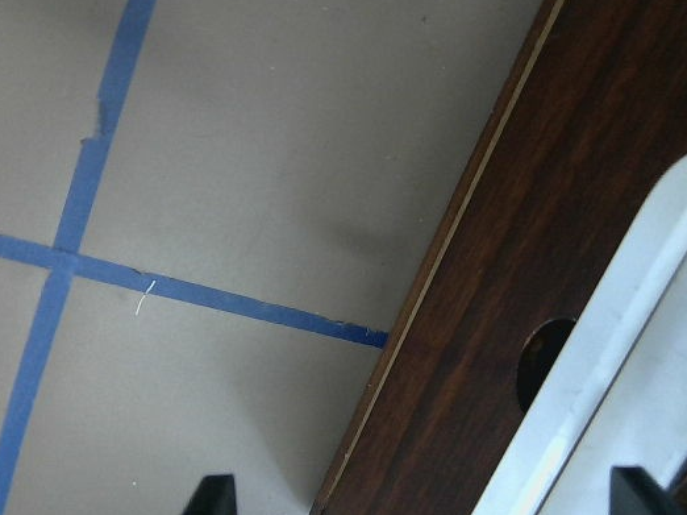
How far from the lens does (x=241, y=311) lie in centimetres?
29.5

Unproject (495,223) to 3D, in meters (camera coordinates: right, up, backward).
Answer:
(0.067, 0.015, -0.263)

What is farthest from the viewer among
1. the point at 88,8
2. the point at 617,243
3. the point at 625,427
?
the point at 88,8

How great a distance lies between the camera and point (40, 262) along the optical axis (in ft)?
0.861

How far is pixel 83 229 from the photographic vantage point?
262 millimetres

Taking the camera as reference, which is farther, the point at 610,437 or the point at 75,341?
the point at 75,341

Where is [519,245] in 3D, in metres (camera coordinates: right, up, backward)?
(0.072, 0.005, -0.245)

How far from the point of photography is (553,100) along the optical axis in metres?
0.248

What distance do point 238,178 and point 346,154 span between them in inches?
1.95

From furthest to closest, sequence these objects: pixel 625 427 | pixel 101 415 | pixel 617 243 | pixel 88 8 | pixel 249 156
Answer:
pixel 101 415
pixel 249 156
pixel 88 8
pixel 617 243
pixel 625 427

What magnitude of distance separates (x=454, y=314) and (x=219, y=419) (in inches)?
5.29

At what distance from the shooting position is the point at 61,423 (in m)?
0.294

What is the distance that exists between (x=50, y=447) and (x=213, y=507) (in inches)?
8.15

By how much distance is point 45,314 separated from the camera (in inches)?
10.69

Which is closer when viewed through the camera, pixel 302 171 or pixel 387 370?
pixel 302 171

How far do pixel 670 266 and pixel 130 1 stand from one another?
0.208 metres

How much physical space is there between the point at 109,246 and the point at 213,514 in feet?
0.555

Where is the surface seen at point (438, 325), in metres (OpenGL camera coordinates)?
(0.045, -0.032, -0.283)

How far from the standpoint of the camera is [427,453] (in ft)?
0.875

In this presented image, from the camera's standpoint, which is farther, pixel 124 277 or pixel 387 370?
pixel 387 370

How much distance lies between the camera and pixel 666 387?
6.11 inches

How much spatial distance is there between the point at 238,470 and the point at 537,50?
26.0 centimetres

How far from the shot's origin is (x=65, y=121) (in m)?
0.244
